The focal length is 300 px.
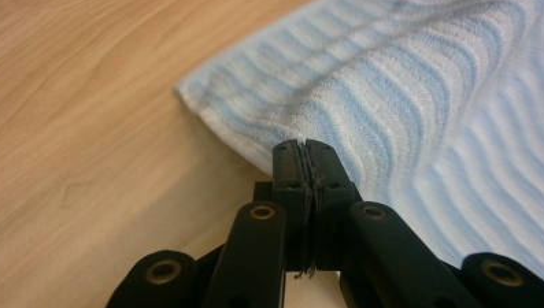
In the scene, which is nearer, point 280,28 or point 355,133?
point 355,133

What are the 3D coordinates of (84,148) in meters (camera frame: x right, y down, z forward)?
(-0.117, -0.003, 0.184)

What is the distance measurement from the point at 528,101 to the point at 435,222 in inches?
4.63

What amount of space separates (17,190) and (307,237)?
183mm

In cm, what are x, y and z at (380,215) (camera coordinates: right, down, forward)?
(2.7, 1.5, 7.4)

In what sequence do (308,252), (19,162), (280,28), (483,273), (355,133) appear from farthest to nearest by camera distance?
(280,28), (19,162), (355,133), (308,252), (483,273)

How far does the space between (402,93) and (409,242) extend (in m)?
0.113

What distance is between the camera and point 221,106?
0.636ft

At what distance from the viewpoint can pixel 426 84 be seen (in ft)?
0.530

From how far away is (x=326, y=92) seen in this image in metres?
0.152

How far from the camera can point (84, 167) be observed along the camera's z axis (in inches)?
7.13

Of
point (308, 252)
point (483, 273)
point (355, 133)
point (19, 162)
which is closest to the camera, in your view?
point (483, 273)

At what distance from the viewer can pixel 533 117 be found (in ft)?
0.683

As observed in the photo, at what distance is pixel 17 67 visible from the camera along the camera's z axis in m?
0.196

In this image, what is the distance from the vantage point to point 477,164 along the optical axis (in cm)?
19.6

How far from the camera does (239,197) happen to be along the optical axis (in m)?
0.183

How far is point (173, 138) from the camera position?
0.190 metres

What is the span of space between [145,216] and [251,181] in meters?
0.066

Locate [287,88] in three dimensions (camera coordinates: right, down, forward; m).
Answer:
(0.010, -0.043, 0.196)

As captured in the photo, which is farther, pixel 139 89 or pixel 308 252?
pixel 139 89

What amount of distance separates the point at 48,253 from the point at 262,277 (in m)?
0.170

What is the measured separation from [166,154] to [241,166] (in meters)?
0.048

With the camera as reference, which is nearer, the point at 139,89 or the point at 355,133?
the point at 355,133
